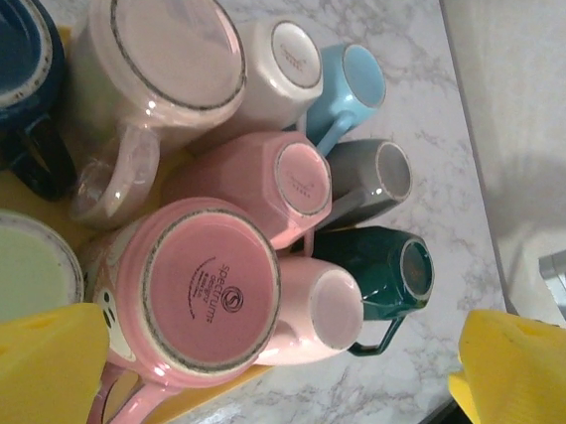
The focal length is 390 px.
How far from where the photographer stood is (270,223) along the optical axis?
0.225 m

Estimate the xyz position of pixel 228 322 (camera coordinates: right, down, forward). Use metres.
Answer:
(-0.025, 0.051, 0.180)

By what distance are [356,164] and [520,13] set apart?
64.0 cm

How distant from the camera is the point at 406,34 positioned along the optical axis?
0.621 m

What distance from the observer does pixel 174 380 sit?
161 millimetres

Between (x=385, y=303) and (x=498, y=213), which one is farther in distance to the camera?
(x=498, y=213)

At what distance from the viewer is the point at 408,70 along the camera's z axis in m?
0.600

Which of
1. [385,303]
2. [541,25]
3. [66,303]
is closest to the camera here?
[66,303]

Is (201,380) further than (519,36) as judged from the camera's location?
No

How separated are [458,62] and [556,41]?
16.8 cm

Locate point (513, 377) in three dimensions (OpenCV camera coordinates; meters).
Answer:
(0.045, 0.032, 0.075)

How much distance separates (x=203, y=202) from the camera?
0.596 ft

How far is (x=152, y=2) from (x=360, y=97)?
0.573 feet

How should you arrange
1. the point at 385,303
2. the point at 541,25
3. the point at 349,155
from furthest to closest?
the point at 541,25 → the point at 349,155 → the point at 385,303

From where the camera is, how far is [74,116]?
0.667 ft

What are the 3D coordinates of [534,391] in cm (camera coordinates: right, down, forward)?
(4.4, 3.2, 6.9)

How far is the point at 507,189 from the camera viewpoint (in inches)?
29.41

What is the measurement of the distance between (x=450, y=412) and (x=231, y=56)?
501 millimetres

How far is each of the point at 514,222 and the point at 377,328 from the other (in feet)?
1.534

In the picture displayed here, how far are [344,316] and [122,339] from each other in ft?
0.455

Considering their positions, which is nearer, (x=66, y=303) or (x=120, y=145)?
(x=66, y=303)

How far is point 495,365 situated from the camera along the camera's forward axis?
0.266 feet

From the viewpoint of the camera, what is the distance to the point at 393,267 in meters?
0.286
